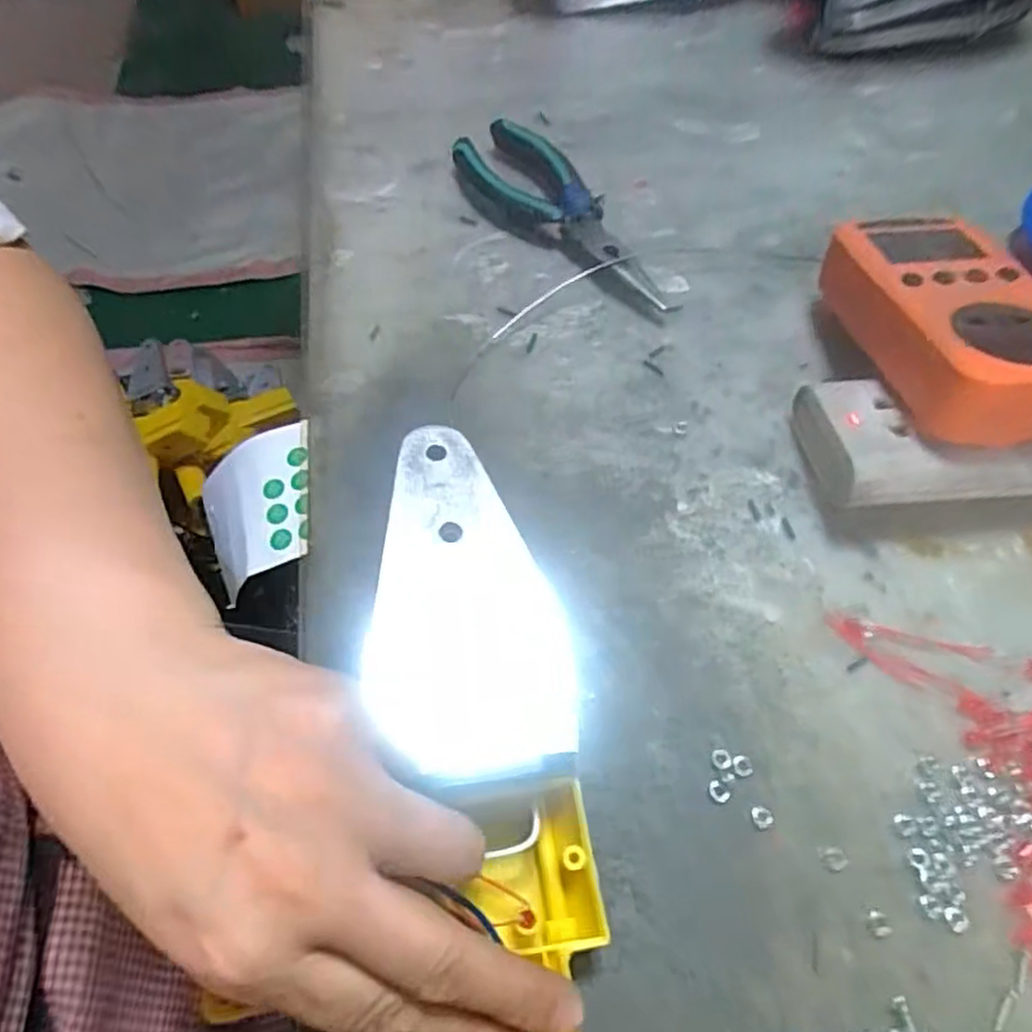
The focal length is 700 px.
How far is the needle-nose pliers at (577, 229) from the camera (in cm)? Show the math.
Edge pixels: (460, 184), (672, 307)
Physical size parallel to the image plane ≈ 13.2 cm
Size in pixels = √((672 - 460)² + (307 - 184)²) = 245 px
Distance from the camera = focal length × physical size / size in pixels = 700 × 13.2 / 245 = 37.7 cm
